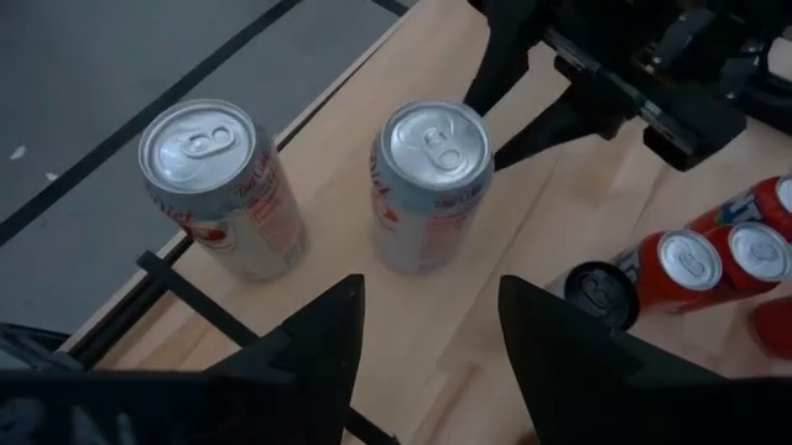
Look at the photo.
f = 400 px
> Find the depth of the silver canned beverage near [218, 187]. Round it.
Around 18 cm
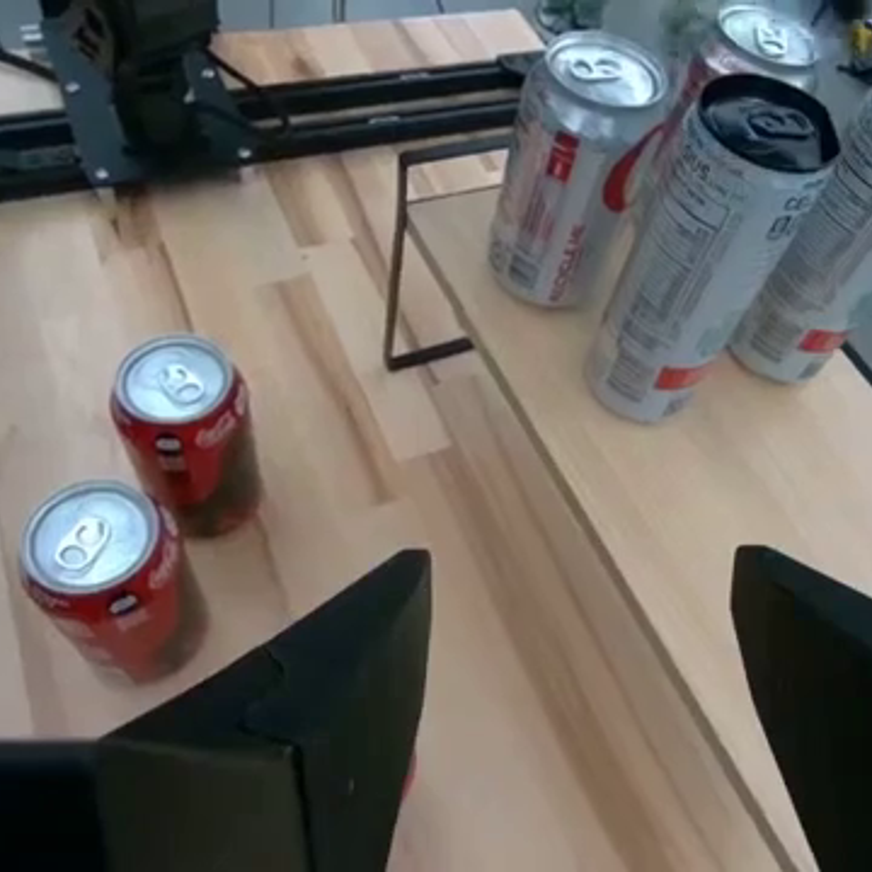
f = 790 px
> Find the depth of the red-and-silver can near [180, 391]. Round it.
Around 38 cm
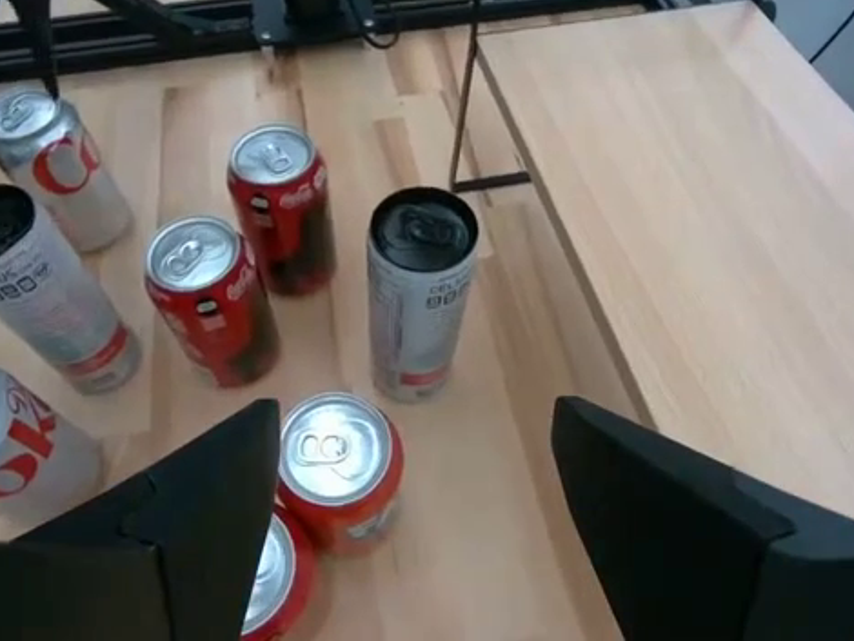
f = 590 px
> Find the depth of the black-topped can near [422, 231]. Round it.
Around 30 cm
